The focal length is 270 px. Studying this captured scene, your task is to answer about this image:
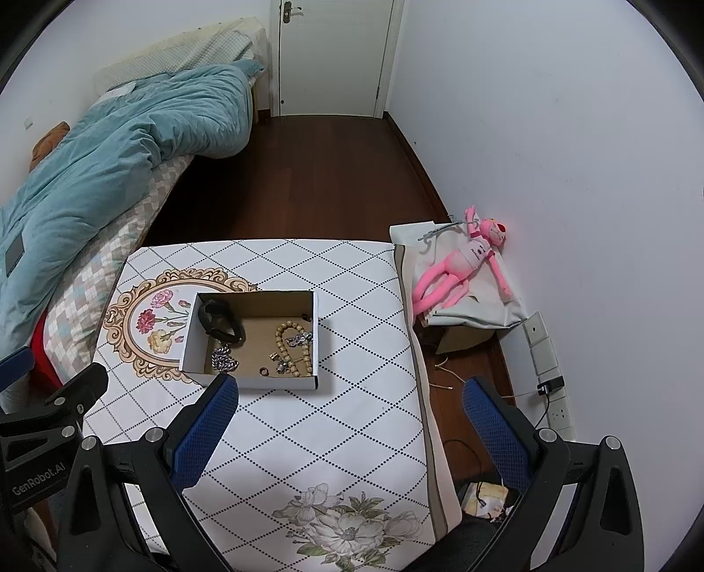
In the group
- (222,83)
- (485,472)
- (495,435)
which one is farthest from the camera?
(222,83)

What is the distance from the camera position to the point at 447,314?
2.231 feet

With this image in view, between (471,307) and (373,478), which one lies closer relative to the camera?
(373,478)

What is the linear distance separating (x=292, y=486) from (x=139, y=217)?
0.689 meters

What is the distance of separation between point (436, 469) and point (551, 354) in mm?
499

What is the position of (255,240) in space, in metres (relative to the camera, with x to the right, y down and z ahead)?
(-0.182, -0.112, 0.493)

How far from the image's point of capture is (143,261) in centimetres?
44.5

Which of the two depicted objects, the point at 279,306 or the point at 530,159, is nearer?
the point at 279,306

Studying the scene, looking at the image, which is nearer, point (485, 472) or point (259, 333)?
point (259, 333)

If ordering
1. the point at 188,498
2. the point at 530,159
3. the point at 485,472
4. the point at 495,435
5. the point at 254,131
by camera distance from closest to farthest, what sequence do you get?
the point at 495,435
the point at 188,498
the point at 530,159
the point at 485,472
the point at 254,131

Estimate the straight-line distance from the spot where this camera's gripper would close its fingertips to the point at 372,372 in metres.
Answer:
0.267

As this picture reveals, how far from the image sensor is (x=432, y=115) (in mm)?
1143

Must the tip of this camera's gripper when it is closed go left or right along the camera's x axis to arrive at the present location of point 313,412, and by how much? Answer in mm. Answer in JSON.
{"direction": "left", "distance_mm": 51}

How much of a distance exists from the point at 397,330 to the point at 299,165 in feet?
4.341

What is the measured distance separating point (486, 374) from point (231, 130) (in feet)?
4.539

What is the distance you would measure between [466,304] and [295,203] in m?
0.906

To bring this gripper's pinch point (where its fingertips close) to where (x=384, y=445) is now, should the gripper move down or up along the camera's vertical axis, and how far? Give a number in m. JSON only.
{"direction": "down", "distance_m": 0.162}

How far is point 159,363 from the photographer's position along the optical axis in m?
0.348

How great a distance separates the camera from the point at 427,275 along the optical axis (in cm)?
78.7

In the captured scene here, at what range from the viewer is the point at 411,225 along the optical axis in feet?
2.911

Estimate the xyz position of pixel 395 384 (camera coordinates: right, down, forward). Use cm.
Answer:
(6.6, 12.3, 37.7)

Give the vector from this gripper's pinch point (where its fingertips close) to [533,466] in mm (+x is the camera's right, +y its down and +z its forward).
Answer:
(53, 13, -74)

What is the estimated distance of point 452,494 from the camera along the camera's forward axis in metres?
0.313

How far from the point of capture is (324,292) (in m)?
0.449

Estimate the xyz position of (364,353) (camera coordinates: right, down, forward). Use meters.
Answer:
(0.022, 0.080, 0.399)

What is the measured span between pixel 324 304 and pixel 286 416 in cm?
18.6

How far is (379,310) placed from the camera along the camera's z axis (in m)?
0.439
